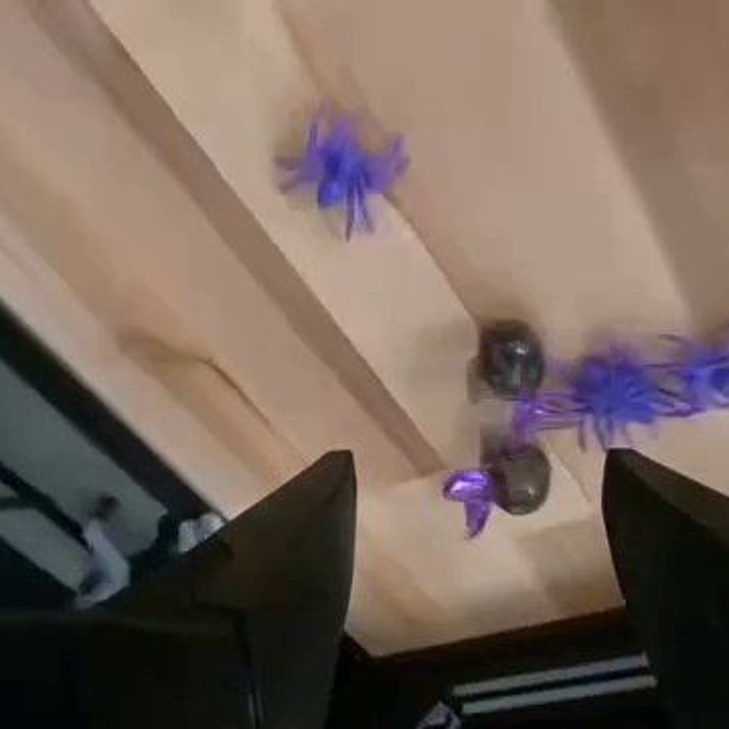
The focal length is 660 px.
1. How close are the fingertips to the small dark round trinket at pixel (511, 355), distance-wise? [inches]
It's 3.0 in.
